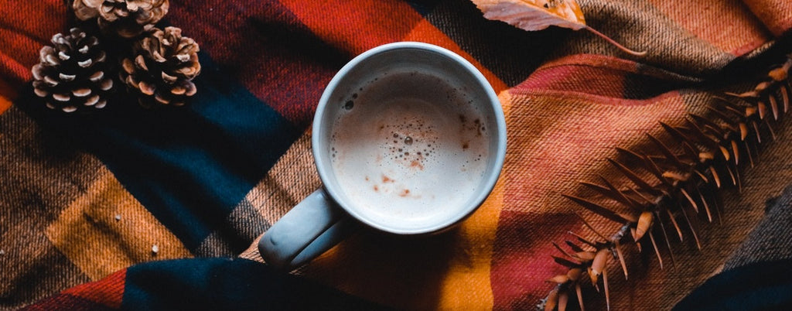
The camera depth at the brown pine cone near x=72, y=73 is 49.5 centimeters.
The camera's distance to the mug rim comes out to 46.8 centimeters.
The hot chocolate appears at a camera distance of 49.6 centimeters.
